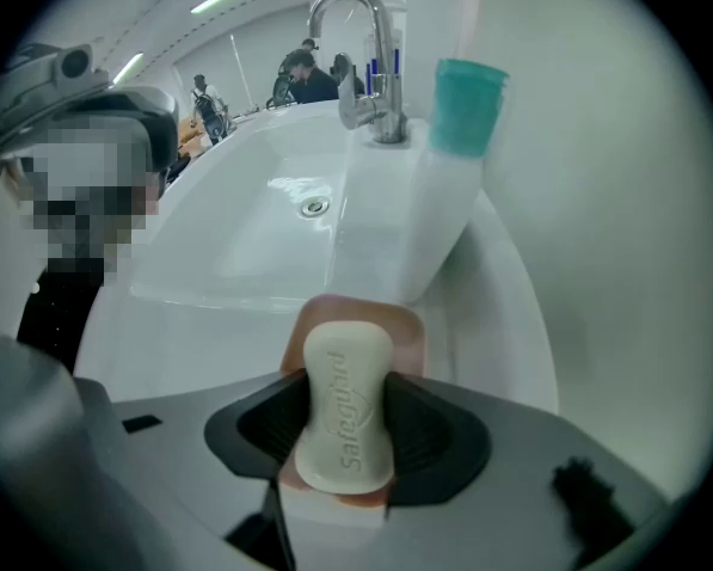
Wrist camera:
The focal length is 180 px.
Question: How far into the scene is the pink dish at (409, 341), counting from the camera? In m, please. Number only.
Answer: 0.099

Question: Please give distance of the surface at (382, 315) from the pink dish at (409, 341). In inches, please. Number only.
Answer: 0.8

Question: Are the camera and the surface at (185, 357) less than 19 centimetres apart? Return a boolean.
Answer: True

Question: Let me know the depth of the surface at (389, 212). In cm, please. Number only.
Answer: 15.5

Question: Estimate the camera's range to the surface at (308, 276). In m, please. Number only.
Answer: 0.293

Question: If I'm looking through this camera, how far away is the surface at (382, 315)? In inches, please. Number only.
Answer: 4.3

